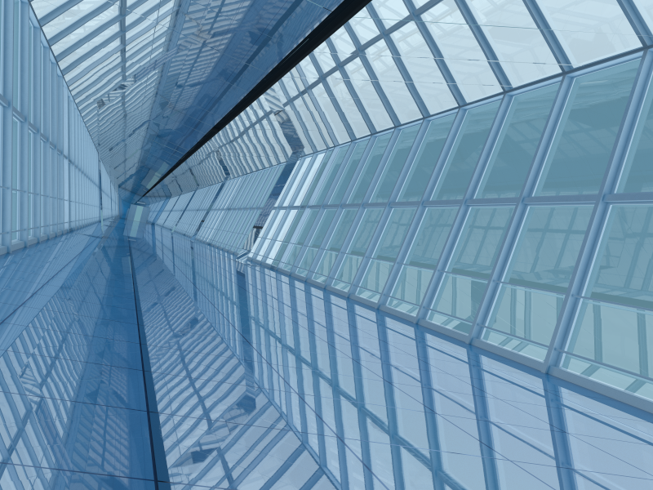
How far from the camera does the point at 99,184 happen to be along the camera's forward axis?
77.0 ft

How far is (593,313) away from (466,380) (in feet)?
120

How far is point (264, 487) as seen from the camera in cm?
314

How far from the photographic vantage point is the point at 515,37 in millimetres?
8963

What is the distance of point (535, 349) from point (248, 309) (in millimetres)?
31611

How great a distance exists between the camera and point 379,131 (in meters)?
20.2

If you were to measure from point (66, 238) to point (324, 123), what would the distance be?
287 inches

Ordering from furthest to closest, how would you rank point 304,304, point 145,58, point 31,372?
1. point 145,58
2. point 304,304
3. point 31,372

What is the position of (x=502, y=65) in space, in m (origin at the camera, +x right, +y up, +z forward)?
(2.84, 2.77, 10.86)

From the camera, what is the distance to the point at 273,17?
8.68m

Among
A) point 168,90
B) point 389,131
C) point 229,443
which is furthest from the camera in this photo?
point 389,131

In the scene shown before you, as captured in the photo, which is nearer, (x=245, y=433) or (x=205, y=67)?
(x=245, y=433)

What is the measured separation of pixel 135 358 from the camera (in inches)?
203

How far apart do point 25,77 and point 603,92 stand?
39254 millimetres

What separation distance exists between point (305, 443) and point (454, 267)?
104 feet

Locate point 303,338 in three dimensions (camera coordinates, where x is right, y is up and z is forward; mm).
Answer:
(-248, -921, 7998)

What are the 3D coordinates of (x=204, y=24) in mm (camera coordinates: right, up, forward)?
(-1869, 3236, 10088)

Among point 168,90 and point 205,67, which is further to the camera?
point 168,90

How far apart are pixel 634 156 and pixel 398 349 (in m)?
40.3

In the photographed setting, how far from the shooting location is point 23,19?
12.9 m

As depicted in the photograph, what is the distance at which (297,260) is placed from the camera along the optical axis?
22822mm

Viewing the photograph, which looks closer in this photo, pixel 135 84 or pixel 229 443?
pixel 229 443

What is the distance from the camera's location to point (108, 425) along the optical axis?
11.5 ft
